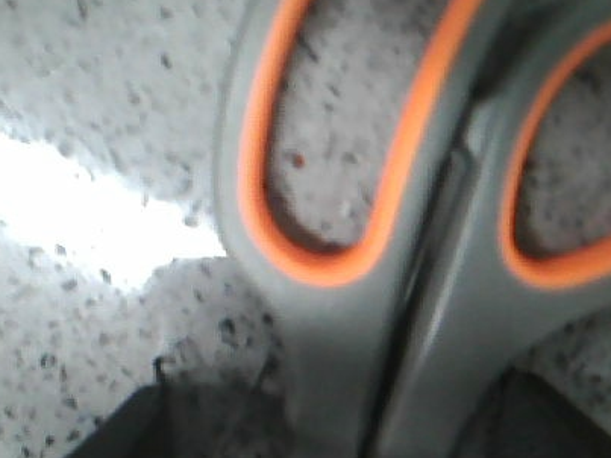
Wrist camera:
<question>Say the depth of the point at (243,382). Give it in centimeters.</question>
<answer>About 12.4 centimeters.</answer>
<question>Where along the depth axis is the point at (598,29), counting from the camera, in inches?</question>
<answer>The camera is 4.0 inches from the point at (598,29).</answer>
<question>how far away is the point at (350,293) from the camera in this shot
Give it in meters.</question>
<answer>0.110 meters or so.</answer>
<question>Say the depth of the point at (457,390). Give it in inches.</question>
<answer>It's about 4.5 inches away.</answer>
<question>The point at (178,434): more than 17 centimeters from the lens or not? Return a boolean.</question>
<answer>false</answer>
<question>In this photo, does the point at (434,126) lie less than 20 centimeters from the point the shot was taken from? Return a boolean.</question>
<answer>true</answer>
